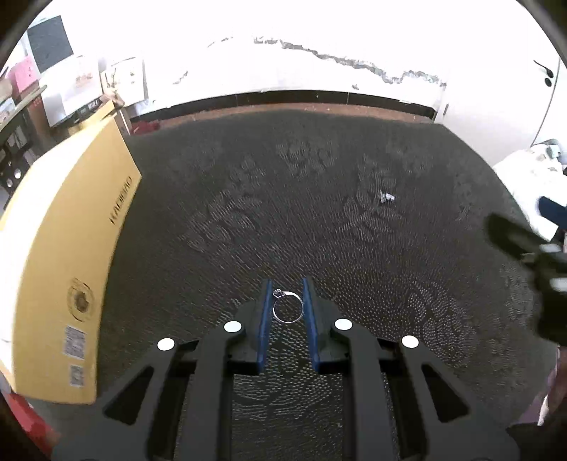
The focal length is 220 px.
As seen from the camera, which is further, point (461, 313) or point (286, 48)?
point (286, 48)

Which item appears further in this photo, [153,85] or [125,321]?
[153,85]

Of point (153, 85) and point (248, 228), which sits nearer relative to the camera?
point (248, 228)

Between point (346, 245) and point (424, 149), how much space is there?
26.6cm

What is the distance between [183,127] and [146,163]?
0.355 ft

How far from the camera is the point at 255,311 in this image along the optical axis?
87 millimetres

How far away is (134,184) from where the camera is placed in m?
0.242

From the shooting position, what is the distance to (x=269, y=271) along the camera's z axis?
18.8 centimetres

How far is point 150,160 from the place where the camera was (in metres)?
0.292

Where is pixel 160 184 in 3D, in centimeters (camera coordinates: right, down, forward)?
(-16.7, -6.2, 25.6)

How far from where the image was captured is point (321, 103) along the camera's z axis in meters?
1.370

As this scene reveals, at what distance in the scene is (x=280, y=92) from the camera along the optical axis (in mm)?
1290

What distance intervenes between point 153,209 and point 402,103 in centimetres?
183.3

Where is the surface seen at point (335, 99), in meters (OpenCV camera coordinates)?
(0.373, -0.947, 1.341)

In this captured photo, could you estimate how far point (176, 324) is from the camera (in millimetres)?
157

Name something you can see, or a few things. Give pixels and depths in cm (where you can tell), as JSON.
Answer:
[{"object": "yellow cardboard box", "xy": [70, 255]}, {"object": "thin silver ring", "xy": [287, 307]}, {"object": "dark patterned cloth", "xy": [283, 199], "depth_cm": 23.5}]

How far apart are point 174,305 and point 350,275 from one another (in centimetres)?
15.8

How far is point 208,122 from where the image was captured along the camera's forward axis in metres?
0.349
